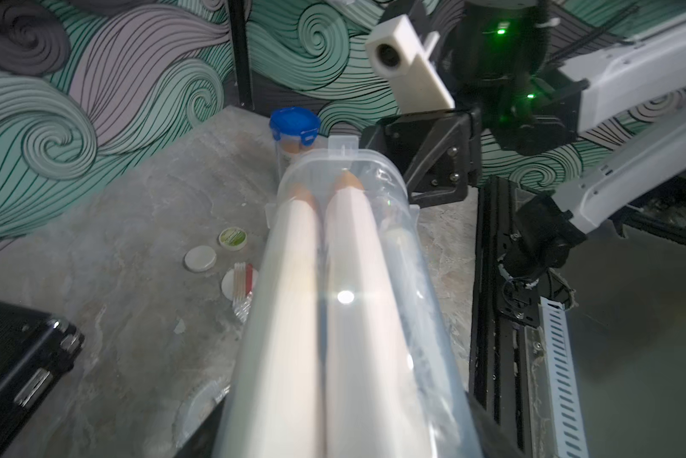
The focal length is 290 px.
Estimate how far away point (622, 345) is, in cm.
45.8
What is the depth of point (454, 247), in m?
0.564
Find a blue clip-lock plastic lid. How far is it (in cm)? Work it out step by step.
Position in the image: (292, 120)
Edges: (269, 120), (318, 129)
Size in the image = sqrt((318 - 269)**2 + (129 - 120)**2) = 50 px
Real size ~ 8.6 cm
Distance from the camera = focal length * real size / size in the image = 290 * 8.6 / 50 = 49.9 cm
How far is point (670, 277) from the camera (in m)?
0.575
